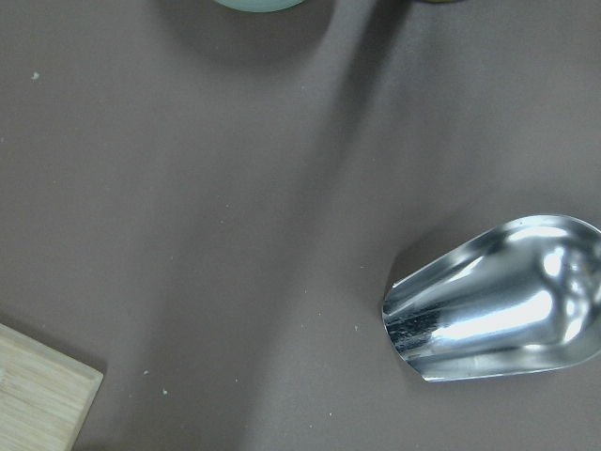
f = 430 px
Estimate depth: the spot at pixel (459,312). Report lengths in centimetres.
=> 29.4 cm.
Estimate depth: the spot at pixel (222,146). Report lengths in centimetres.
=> 31.5 cm.
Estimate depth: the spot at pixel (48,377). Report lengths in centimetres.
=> 29.7 cm.
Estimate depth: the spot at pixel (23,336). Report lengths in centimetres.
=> 30.7 cm.
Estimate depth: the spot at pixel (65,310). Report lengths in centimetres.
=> 31.3 cm.
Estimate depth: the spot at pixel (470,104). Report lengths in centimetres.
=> 31.3 cm.
